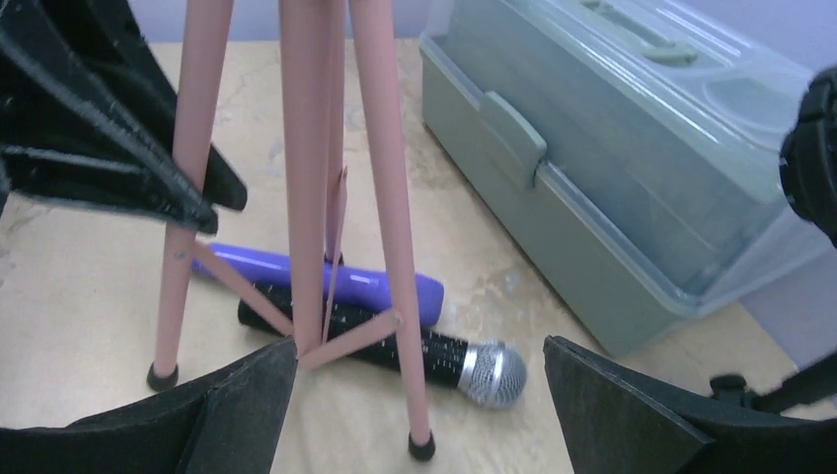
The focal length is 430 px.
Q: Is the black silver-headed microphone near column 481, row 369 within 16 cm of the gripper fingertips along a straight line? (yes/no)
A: No.
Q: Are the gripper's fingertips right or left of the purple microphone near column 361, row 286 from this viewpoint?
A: Right.
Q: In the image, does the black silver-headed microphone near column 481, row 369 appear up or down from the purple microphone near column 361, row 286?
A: Down.
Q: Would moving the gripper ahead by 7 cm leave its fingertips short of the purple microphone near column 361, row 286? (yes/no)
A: Yes.
